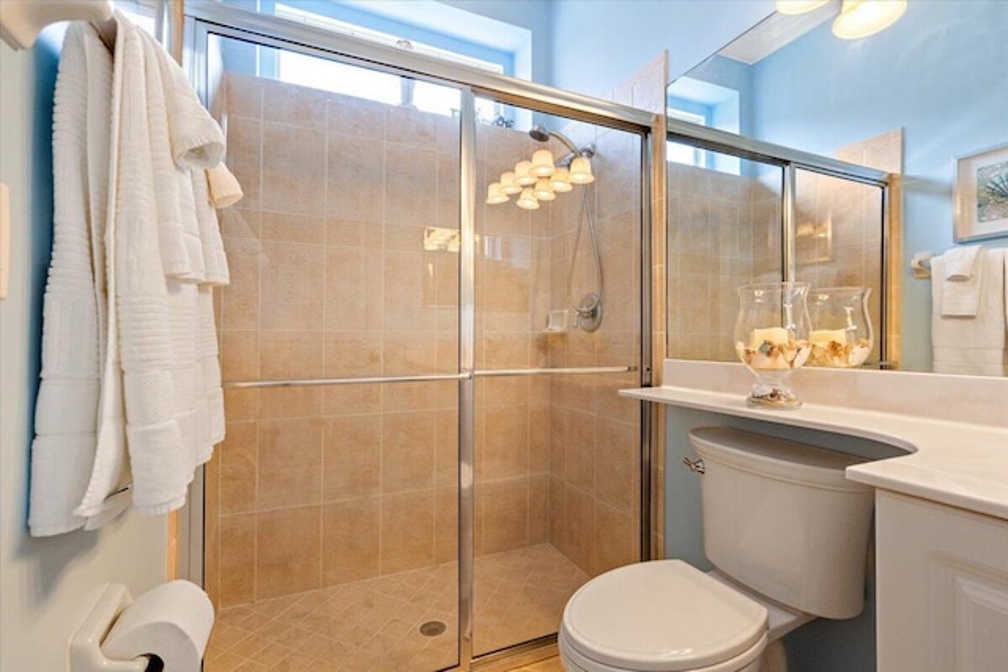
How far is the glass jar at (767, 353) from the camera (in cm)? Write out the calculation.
Edge pixels: (773, 282), (773, 409)
True size ≈ 33.3 cm
Size in the image = 409 - 282 = 127 px
Focal length ≈ 460 px
Distance from the camera = focal length · true size / size in the image = 460 · 33.3 / 127 = 120.6 cm
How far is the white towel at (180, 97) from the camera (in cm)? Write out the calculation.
Edge pixels: (146, 32), (180, 169)
True size ≈ 20.2 cm
Size in the image = √((180 - 146)² + (169 - 32)²) = 141 px
Distance from the camera = focal length · true size / size in the image = 460 · 20.2 / 141 = 65.9 cm
